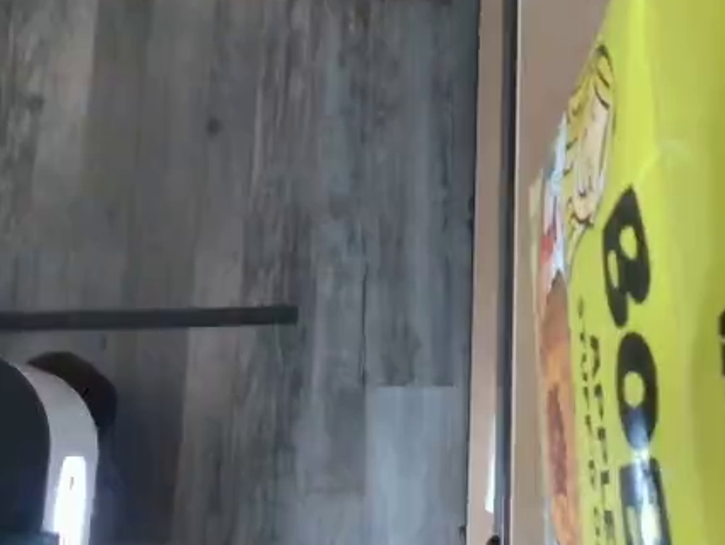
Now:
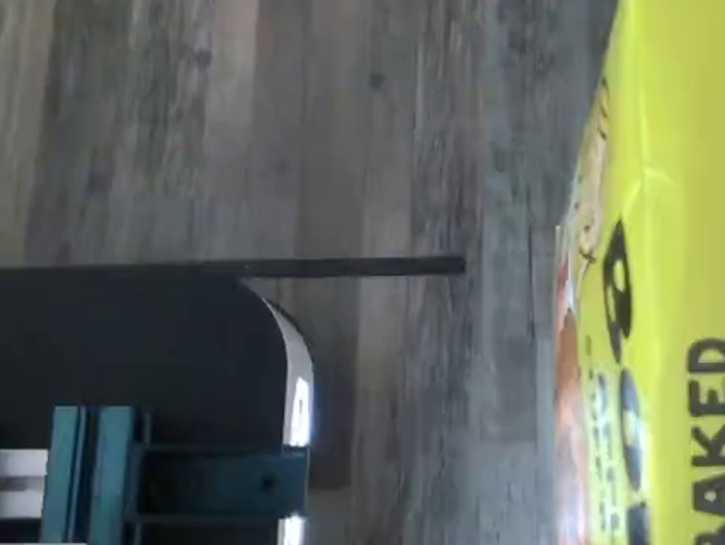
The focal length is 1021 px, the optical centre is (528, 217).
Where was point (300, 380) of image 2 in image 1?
[69, 456]
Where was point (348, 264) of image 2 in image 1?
[177, 315]
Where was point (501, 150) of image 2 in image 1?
[338, 198]
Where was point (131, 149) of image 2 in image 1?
out of view
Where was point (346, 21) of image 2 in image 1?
[184, 66]
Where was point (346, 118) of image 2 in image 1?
[180, 165]
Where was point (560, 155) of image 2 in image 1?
[398, 203]
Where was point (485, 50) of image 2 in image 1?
[326, 96]
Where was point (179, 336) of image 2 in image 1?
out of view
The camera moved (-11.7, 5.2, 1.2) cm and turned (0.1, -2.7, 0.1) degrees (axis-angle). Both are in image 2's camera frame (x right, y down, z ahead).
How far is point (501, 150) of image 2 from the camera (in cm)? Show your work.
Match in image 1: (338, 198)
Lens distortion: small
Without the rotation = (338, 198) rotated by (-0.1, 2.7, -0.1) degrees = (387, 200)
Disparity in x = 387 - 501 = -114 px
Pixels from centre = 387 - 528 = -141 px
Depth = (focal length * move right - pixels from centre * move ahead) / disparity = (1021 * (-11.7) - (-141) * 1.2) / (-114) = (-11945.7 - (-169.2)) / (-114) = -11776.5 / (-114) = 103.3 cm
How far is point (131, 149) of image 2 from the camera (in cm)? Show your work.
Match in image 1: out of view, so can't triangulate
Depth ≈ 103.1 cm
